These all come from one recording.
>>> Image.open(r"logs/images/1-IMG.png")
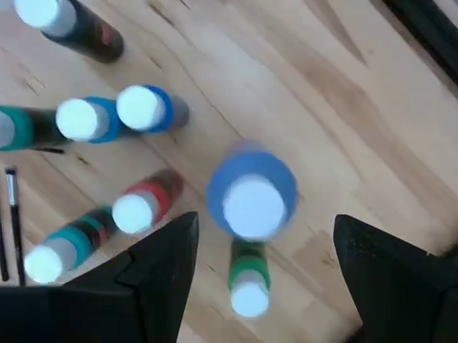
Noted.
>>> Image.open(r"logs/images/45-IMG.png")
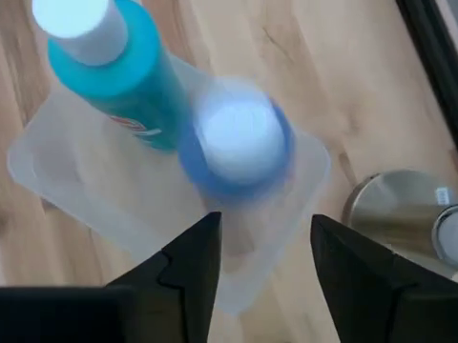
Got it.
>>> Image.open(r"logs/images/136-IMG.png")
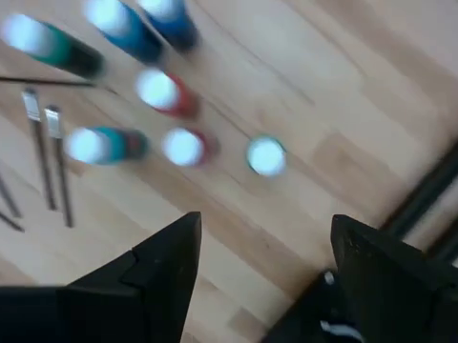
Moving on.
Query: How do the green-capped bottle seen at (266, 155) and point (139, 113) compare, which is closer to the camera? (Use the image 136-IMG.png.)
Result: The green-capped bottle seen at (266, 155).
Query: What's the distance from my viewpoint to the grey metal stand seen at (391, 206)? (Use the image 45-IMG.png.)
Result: 24.1 centimeters.
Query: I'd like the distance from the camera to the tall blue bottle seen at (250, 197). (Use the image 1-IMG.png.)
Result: 14.2 centimeters.
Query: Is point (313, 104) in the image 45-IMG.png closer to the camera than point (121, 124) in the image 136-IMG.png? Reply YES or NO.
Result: YES.
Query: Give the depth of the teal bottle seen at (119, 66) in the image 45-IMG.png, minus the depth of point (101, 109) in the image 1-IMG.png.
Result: -7.6 centimeters.
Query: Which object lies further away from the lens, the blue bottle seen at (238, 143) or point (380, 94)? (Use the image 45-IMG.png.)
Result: Point (380, 94).
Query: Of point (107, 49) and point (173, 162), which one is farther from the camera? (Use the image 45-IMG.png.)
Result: Point (173, 162).
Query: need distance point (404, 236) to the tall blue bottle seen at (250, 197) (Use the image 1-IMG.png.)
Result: 23.8 centimeters.
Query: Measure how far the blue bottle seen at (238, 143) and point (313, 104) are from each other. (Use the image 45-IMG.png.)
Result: 18.2 centimeters.
